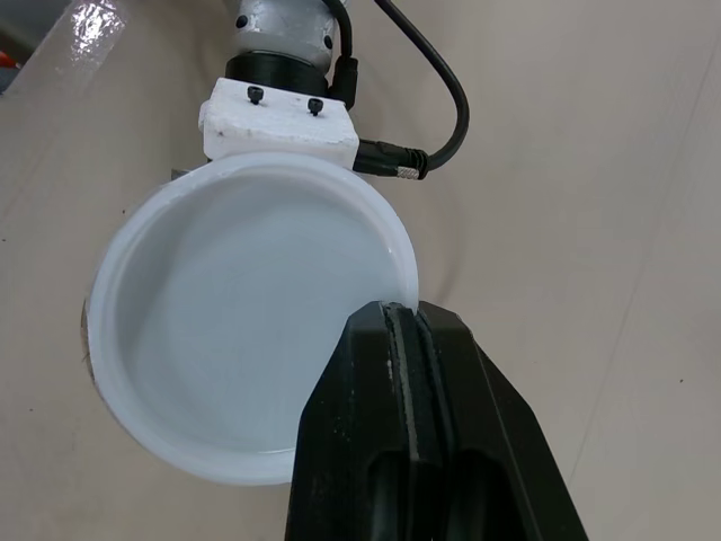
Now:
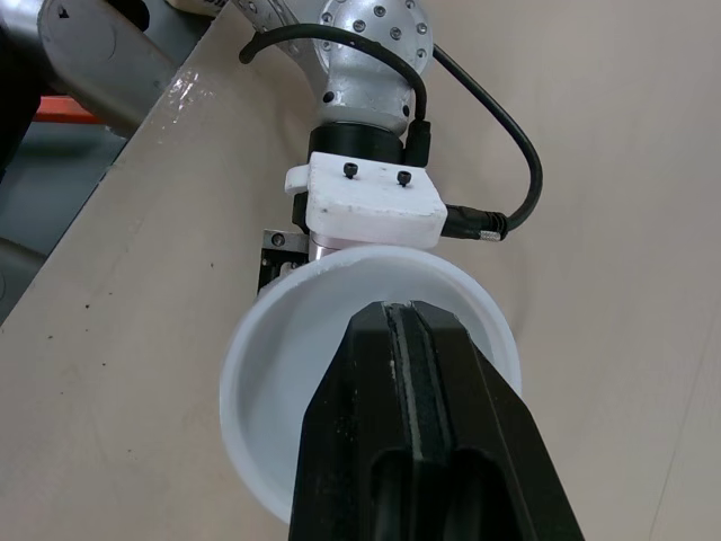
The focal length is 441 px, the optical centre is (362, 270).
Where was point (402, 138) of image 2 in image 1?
[328, 75]
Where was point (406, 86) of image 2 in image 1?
[327, 13]
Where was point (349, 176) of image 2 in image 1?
[254, 101]
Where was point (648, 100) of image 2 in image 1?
[584, 55]
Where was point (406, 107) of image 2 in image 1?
[328, 38]
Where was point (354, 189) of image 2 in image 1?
[257, 114]
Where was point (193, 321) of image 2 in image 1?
hidden
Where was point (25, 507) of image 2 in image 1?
out of view
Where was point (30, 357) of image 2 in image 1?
out of view
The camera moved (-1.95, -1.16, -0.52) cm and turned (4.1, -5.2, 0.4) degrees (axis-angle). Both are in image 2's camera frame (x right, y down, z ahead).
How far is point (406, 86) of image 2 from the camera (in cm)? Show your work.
In image 1: (327, 13)
Lens distortion: small
Without the rotation = (327, 13) rotated by (-4.1, 5.2, -0.4) degrees = (366, 54)
Shift in x = 366 - 406 = -40 px
Pixels from centre = 366 - 362 = 4 px
Depth = (focal length × move right - pixels from centre × move ahead) / shift = (441 × (-1.95) - 4 × (-0.52)) / (-40) = (-859.95 - (-2.08)) / (-40) = -857.87 / (-40) = 21.4 cm
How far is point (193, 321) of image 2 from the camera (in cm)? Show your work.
In image 1: hidden, so can't triangulate
Depth by eye ≈ 23.3 cm
